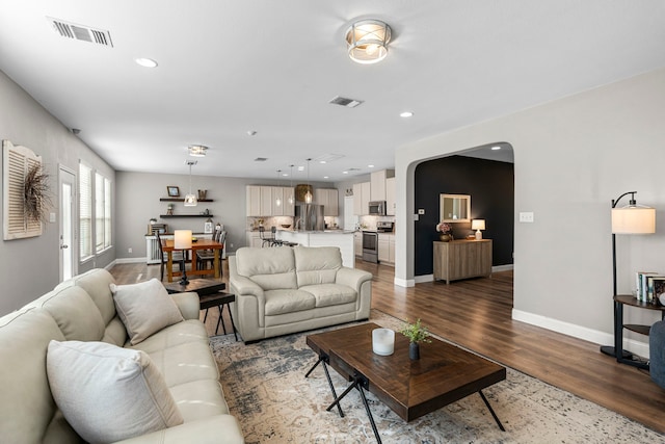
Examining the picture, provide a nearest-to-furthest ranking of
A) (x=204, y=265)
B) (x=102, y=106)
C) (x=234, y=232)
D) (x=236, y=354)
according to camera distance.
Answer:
(x=236, y=354) < (x=102, y=106) < (x=204, y=265) < (x=234, y=232)

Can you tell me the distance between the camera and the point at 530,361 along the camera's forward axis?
295cm

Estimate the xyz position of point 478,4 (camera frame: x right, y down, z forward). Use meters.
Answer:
(0.91, -1.35, 2.05)

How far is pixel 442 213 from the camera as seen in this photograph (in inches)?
265

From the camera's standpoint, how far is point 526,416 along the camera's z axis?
2.13 metres

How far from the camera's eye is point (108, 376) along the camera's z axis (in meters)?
1.06

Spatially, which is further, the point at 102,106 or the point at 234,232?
the point at 234,232

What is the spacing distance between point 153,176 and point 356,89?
320 inches

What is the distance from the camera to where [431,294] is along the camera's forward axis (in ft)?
17.8

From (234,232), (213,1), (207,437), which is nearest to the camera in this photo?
(207,437)

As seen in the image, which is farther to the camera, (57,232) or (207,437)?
(57,232)

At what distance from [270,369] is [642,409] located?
2652 millimetres

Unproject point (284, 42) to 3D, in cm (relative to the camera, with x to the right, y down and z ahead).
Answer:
(-36, -135, 247)

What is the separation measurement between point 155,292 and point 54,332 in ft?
3.57

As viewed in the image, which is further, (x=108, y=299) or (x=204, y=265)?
(x=204, y=265)

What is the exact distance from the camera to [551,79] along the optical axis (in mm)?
3135

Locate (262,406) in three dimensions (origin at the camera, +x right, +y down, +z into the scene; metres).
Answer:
(-0.48, 1.25, 2.25)

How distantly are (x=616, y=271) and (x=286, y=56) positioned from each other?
145 inches

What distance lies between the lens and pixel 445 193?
680cm

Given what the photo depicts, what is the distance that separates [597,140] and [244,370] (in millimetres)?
4052

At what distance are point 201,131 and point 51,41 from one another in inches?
101

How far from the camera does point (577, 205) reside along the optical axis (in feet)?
11.6

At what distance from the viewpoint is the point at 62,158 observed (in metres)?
4.65
